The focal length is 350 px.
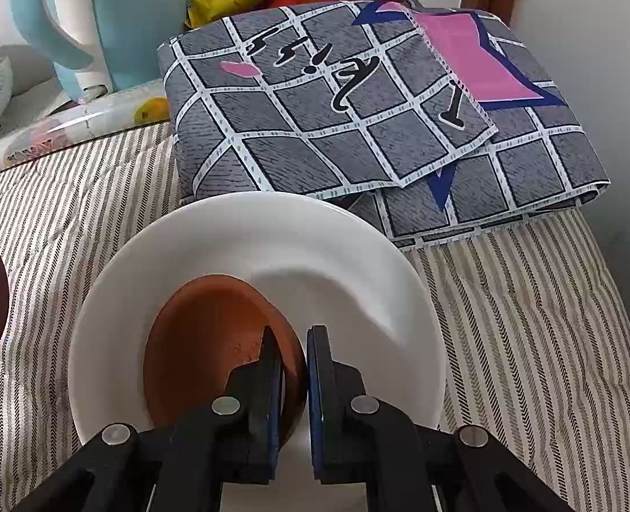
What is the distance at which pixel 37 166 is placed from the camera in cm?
23.4

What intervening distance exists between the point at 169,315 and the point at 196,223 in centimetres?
3.6

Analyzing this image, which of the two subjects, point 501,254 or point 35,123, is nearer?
point 501,254

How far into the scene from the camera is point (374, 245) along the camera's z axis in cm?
12.1

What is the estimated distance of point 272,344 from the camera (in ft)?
0.34

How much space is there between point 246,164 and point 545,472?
205 mm

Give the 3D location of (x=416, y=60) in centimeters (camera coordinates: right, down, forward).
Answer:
(6.6, -12.3, 19.3)

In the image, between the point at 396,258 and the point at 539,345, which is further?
the point at 539,345

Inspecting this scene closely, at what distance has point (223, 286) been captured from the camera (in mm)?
121

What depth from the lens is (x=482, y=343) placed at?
0.520ft

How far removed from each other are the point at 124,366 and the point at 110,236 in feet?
0.37

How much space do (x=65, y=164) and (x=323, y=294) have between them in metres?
0.24

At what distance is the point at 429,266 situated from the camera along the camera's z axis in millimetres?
181

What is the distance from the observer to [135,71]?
239mm

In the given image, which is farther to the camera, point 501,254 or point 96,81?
point 96,81

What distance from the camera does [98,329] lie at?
4.17 inches

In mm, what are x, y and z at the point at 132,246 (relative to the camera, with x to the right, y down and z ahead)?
(-67, -3, 118)
